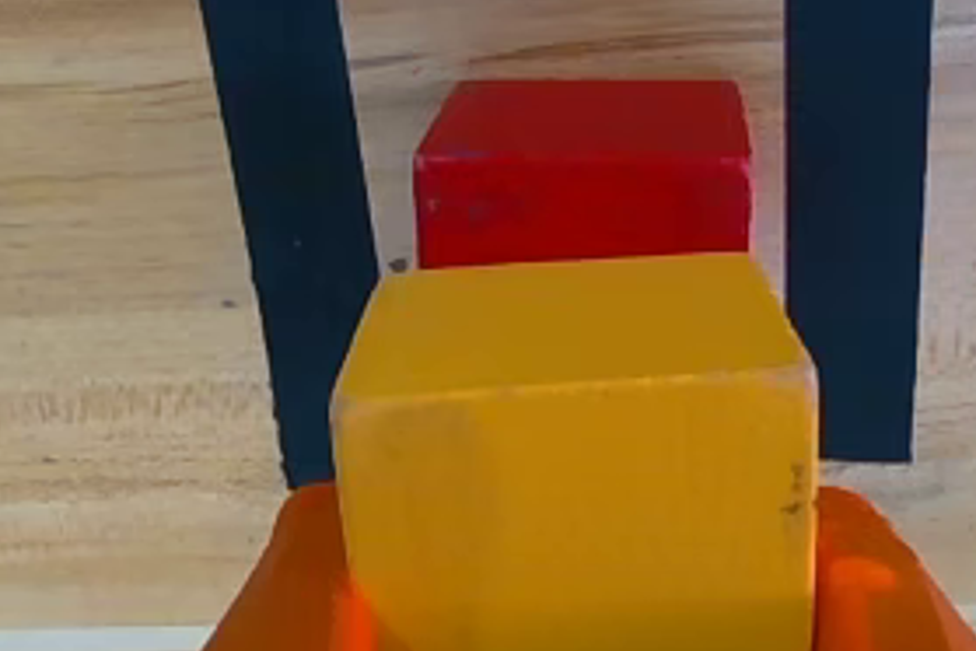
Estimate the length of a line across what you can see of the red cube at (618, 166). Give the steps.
Actual size ≈ 4.0 cm
Opposite edges: (412, 176), (751, 160)
Size in pixels = √((751 - 412)² + (176 - 160)²) = 339 px
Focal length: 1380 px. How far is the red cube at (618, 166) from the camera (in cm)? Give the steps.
Depth = focal length × actual size / size in pixels = 1380 × 4.0 / 339 = 16.3 cm
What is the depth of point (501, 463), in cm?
11.4
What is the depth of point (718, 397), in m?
0.111
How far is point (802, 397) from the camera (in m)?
0.111
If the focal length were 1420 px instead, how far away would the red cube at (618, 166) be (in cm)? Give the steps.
Depth = focal length × actual size / size in pixels = 1420 × 4.0 / 339 = 16.8 cm
